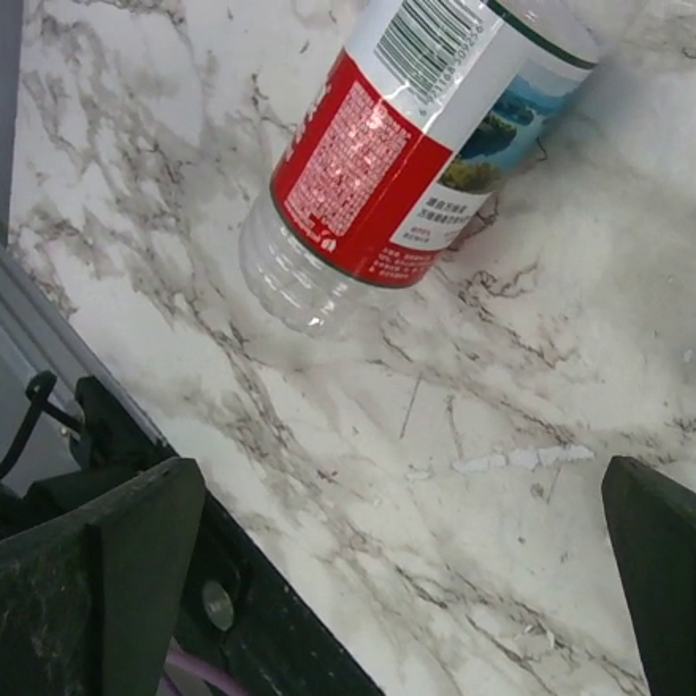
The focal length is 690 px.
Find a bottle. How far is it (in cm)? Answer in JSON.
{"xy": [455, 75], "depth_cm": 17.6}
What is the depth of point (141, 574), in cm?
11.7
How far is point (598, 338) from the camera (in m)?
0.226
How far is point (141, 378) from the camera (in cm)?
42.7
